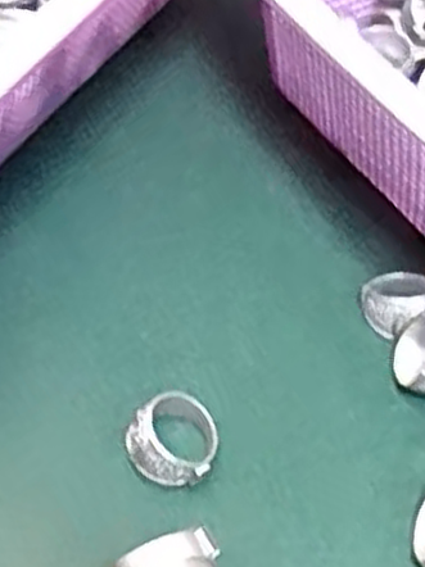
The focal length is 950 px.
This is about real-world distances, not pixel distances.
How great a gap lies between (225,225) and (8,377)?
10.2 cm

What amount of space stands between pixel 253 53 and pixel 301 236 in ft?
0.337

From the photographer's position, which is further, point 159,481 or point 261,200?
point 261,200

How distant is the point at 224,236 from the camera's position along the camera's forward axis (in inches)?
14.01

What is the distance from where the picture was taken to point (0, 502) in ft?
0.938

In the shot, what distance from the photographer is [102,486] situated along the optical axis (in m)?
0.286

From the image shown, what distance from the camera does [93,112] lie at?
38.6 centimetres

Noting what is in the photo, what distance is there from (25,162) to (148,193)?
49mm

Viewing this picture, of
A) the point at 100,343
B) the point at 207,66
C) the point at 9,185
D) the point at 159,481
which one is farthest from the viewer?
the point at 207,66

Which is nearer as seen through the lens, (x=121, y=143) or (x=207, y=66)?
(x=121, y=143)

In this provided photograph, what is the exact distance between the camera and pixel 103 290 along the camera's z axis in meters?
0.333

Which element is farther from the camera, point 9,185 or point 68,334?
point 9,185

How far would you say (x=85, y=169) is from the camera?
36.6 cm

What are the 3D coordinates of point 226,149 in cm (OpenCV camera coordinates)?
(0.6, -5.5, 38.7)

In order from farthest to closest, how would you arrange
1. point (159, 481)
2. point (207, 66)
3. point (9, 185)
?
1. point (207, 66)
2. point (9, 185)
3. point (159, 481)

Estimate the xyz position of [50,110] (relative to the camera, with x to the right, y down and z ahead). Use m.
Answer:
(-0.064, -0.068, 0.370)

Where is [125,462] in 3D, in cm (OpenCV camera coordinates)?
(-2.7, 5.5, 29.1)

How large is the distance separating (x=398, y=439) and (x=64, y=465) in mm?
107

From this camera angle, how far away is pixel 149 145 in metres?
0.381

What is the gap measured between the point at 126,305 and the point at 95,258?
0.024 metres

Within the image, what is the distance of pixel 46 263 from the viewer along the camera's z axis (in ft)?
1.105

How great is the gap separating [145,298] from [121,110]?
0.322ft

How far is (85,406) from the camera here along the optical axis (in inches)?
11.99
